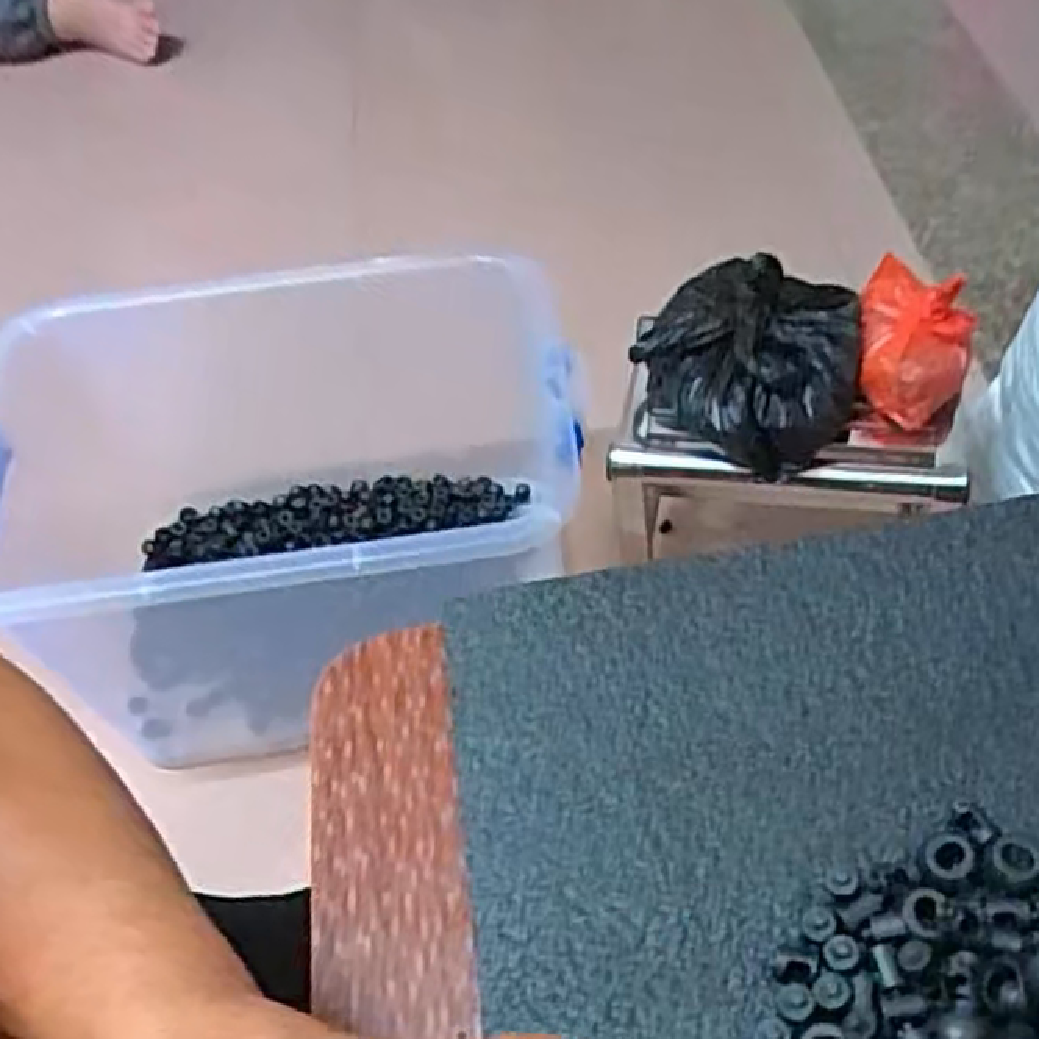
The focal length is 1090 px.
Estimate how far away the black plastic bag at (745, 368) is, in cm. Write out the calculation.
Endpoints: (628, 356), (861, 354)
Physical span ≈ 19.1 cm
Span in the image = √((861 - 628)² + (356 - 354)²) = 233 px
Depth = focal length · physical span / span in the image = 1090 · 19.1 / 233 = 89.4 cm
